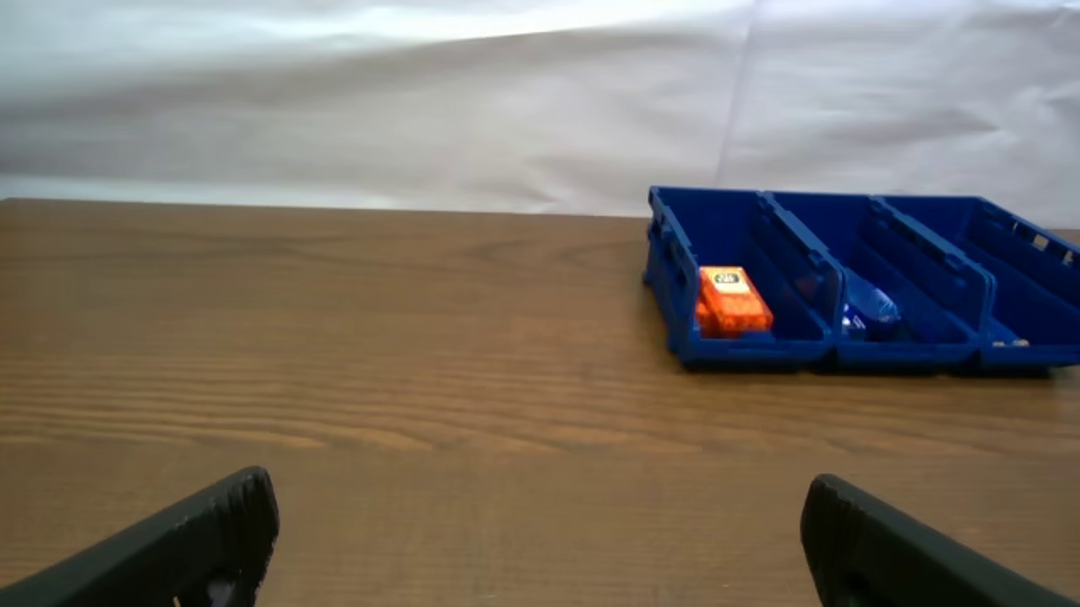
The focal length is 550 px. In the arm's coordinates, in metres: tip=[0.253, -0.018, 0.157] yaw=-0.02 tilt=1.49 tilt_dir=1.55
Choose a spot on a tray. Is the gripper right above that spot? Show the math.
Tray: pixel (793, 344)
Going straight down, the gripper lands: below the image
Gap right in the image ≈ 0.166 m
Gap up in the image ≈ 0.241 m
Image right, in the arm's axes = (cos(yaw), sin(yaw)) = (cos(-0.02), sin(-0.02)) = (1.000, -0.020)
Image up, in the arm's axes = (-sin(yaw), cos(yaw)) = (0.020, 1.000)
Move = gap right · image right + gap up · image up = 0.166 · (1.000, -0.020) + 0.241 · (0.020, 1.000) = (0.171, 0.238) m
Goal = tip + move = (0.253, -0.018) + (0.171, 0.238) = (0.424, 0.220) m
Distance to move = √(0.171² + 0.238²) = 0.293 m
Lined up (within 0.02 m)? 0.293 ≥ 0.02, so no
